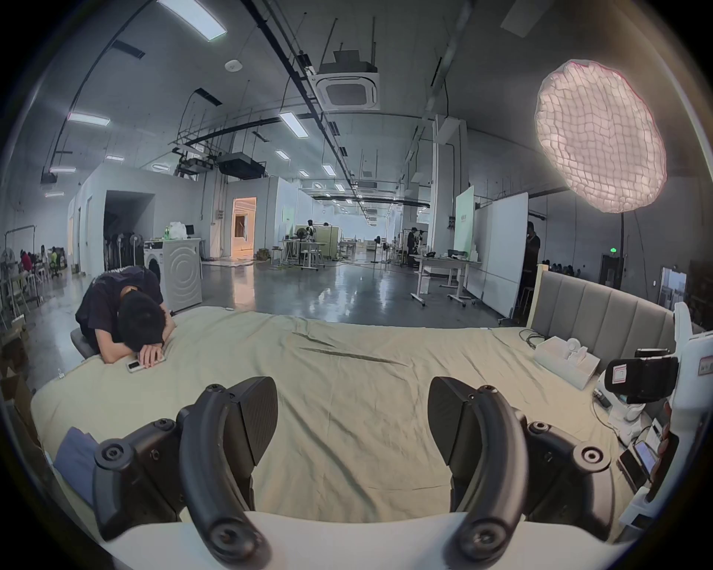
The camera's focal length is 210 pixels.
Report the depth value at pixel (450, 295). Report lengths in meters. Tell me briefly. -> Depth: 3.67 m.
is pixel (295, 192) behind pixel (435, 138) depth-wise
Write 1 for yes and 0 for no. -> 1
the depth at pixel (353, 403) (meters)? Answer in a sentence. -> The camera is 0.48 m from pixel (353, 403).
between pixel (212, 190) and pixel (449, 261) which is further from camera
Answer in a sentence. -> I think pixel (212, 190).
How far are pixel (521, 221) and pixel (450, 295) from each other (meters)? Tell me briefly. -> Roughly 1.86 m.
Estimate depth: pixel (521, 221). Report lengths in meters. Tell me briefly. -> Depth: 2.21 m.
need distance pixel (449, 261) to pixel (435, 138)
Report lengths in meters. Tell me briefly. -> Looks like 3.23 m.
